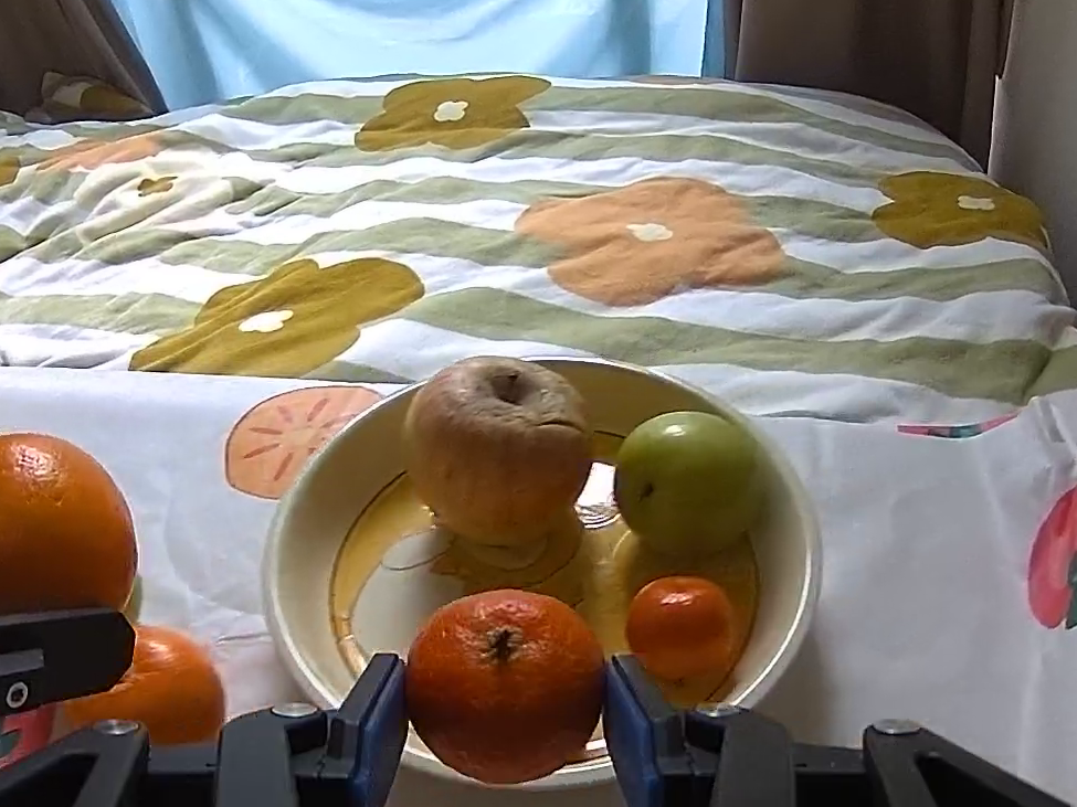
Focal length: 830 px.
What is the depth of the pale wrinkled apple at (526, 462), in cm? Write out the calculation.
True size ≈ 6.8 cm
Opposite edges: (407, 462), (592, 462)
Size in the image = 592 - 407 = 185 px
Distance = focal length × true size / size in the image = 830 × 6.8 / 185 = 30.5 cm
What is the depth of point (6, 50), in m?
1.444
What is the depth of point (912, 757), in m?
0.082
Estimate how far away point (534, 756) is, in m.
0.131
